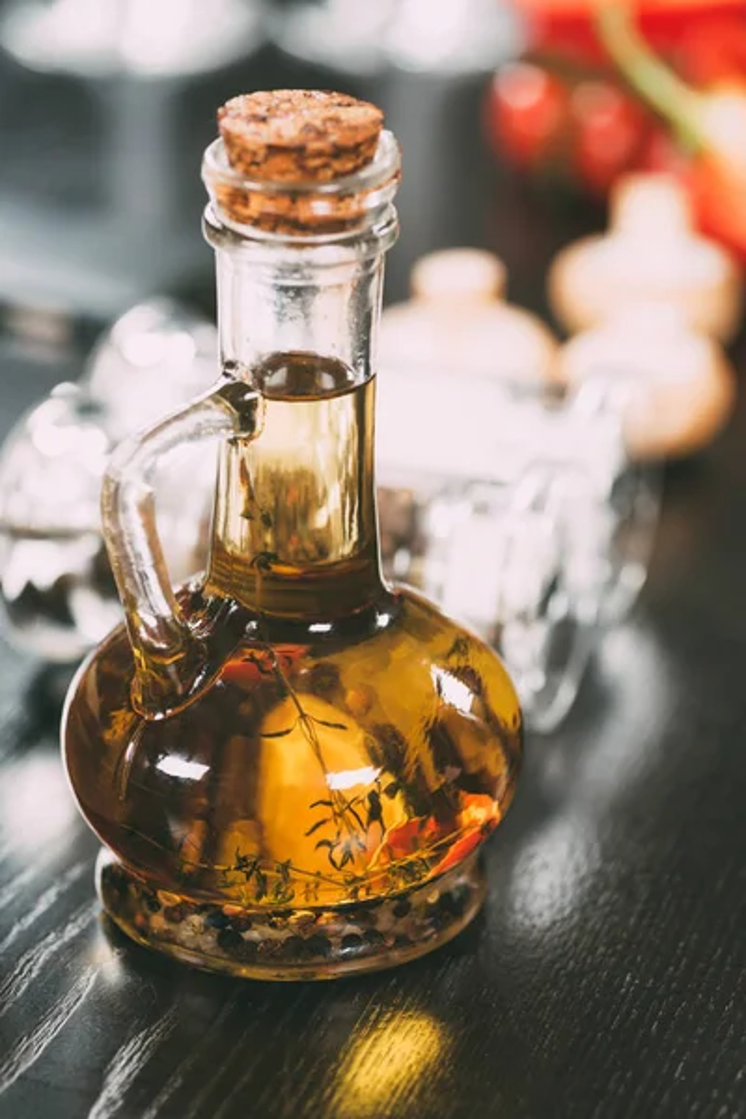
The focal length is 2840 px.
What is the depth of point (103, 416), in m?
0.710
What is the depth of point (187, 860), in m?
0.556
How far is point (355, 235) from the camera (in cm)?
53.2
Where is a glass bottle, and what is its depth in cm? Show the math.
Pixel: (288, 640)
Opposite edges: (280, 185), (288, 976)
Size in the image = sqrt((288 - 280)**2 + (976 - 185)**2) = 791 px
Real size ~ 15.5 cm
Distance = focal length * real size / size in the image = 2840 * 15.5 / 791 = 55.7 cm
